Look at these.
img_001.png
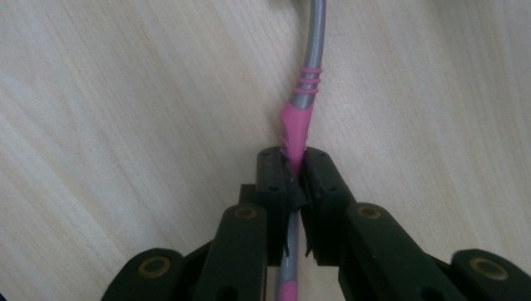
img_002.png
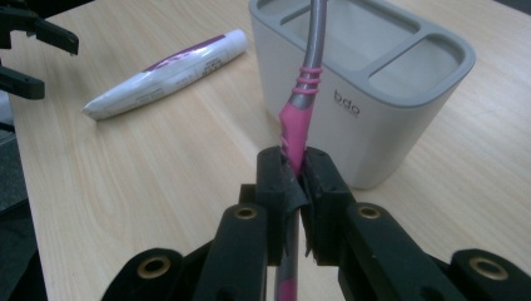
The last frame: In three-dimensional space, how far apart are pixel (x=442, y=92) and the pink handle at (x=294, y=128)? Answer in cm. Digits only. 10.7
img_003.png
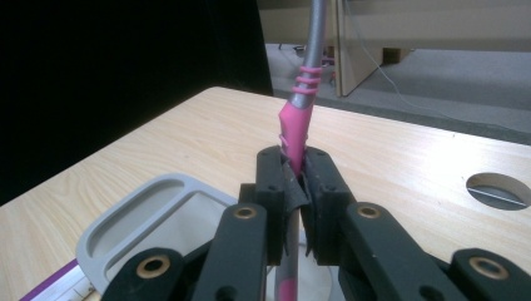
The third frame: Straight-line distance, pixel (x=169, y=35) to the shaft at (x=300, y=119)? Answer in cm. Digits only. 96.6
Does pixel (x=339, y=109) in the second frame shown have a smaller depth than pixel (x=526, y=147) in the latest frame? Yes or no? Yes.
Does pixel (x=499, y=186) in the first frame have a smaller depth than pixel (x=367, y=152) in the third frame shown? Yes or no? Yes.
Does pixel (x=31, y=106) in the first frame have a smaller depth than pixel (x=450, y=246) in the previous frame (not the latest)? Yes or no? Yes.
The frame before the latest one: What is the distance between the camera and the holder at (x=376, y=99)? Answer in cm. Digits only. 14.4
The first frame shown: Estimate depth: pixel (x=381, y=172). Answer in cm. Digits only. 11.7
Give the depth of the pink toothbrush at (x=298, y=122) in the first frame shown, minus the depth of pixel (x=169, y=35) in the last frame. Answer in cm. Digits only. -82.3
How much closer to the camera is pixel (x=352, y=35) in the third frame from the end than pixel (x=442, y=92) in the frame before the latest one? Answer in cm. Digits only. 3.9
